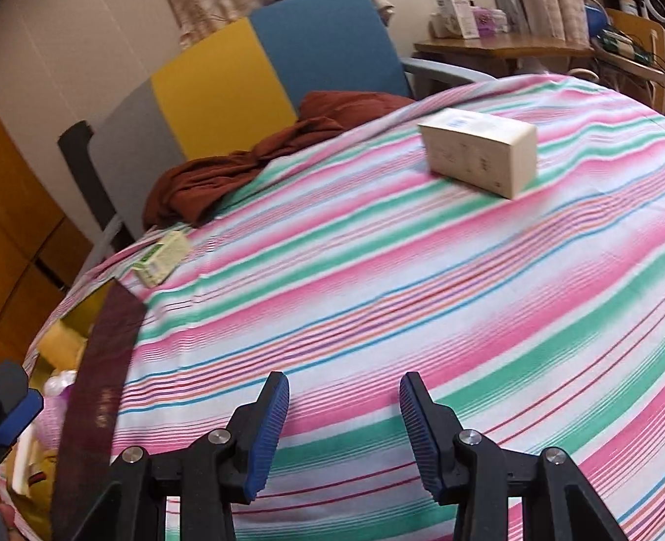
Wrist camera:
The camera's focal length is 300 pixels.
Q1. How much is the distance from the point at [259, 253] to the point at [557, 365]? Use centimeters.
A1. 24.9 cm

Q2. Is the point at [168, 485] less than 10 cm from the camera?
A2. yep

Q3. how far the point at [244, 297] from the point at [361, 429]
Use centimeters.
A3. 14.6 cm

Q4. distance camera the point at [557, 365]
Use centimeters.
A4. 11.1 cm

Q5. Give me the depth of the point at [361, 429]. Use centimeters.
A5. 13.1 cm

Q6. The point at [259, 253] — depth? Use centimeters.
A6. 27.5 cm

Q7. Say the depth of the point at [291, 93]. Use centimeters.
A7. 79.4 cm

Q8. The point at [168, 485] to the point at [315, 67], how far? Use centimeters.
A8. 97.2 cm

